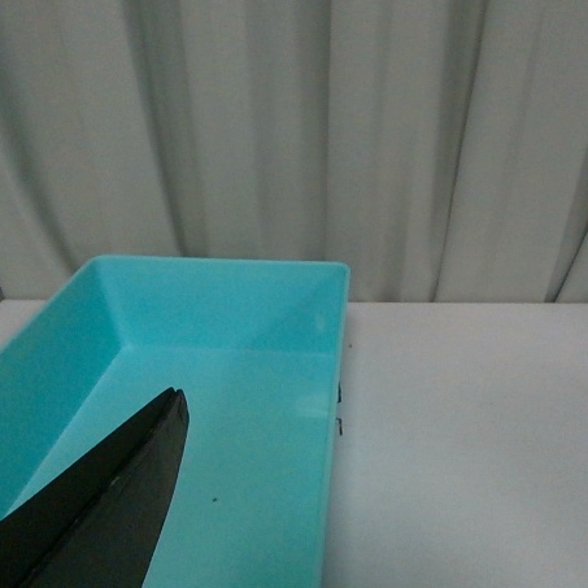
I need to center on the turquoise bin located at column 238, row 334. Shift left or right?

left

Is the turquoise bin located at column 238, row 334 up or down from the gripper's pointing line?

down

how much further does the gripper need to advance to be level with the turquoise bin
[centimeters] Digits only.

33.8

